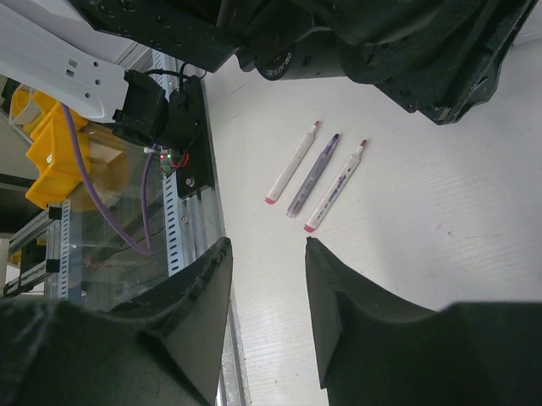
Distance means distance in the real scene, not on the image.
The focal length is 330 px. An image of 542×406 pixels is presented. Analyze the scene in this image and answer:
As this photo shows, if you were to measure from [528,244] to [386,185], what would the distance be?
0.120m

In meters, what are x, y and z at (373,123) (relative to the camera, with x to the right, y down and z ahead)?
(0.105, -0.084, 0.339)

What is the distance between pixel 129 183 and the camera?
0.615m

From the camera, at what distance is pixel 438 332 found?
0.128 ft

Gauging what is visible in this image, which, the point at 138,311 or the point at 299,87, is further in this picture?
the point at 299,87

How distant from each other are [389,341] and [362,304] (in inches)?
1.10

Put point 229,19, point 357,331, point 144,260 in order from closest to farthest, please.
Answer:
point 357,331 → point 229,19 → point 144,260

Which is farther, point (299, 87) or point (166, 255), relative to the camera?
point (166, 255)

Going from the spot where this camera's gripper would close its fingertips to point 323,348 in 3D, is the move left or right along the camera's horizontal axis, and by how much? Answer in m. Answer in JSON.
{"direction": "right", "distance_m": 0.017}

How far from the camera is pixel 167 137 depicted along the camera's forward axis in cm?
46.6

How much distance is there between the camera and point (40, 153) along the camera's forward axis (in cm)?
73.7

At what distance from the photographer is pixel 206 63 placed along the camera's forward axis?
15.6 centimetres

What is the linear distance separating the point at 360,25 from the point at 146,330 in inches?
4.85

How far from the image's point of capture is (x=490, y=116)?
0.908ft

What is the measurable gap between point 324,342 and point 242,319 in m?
0.316

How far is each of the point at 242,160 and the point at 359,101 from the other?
168 mm

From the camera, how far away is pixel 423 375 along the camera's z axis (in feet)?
0.141

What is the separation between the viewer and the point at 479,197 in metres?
0.271

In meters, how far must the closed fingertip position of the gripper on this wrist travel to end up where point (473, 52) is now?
0.167

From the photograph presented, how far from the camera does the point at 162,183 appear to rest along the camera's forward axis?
0.550 metres

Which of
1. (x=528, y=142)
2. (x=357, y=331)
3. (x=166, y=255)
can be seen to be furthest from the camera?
(x=166, y=255)

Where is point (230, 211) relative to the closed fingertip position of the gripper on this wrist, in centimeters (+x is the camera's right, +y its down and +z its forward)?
(-5.3, -0.9, 28.8)

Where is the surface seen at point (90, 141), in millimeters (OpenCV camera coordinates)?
(-414, -145, 744)

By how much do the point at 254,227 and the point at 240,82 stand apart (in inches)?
8.48

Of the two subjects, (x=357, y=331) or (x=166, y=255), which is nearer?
(x=357, y=331)

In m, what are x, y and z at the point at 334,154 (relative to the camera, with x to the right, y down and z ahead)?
(0.068, -0.056, 0.360)

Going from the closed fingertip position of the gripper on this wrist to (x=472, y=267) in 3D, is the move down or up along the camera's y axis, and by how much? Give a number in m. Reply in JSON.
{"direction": "down", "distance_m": 0.033}
